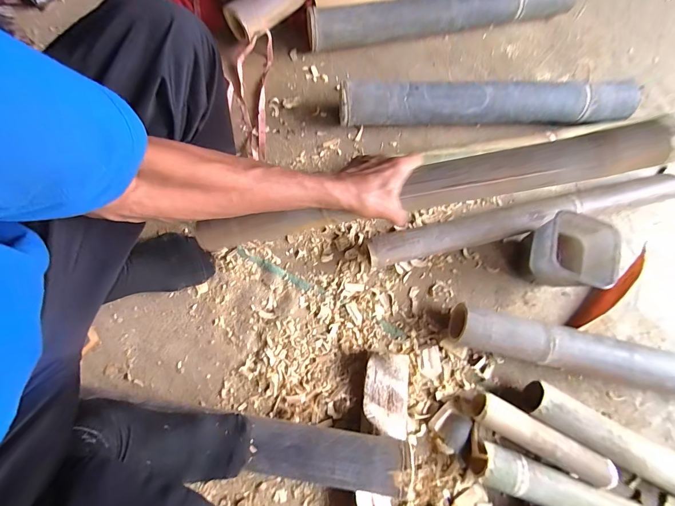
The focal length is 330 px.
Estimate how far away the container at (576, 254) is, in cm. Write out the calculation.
Edges: (521, 250), (621, 249)
Actual size ≈ 18.4 cm
Size in the image = √((621 - 521)² + (250 - 249)²) = 100 px
Depth = focal length · actual size / size in the image = 330 · 18.4 / 100 = 60.7 cm
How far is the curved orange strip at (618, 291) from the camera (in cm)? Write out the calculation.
Edges: (564, 325), (645, 259)
Actual size ≈ 20.4 cm
Size in the image = √((645 - 564)² + (325 - 259)²) = 104 px
Depth = focal length · actual size / size in the image = 330 · 20.4 / 104 = 64.7 cm
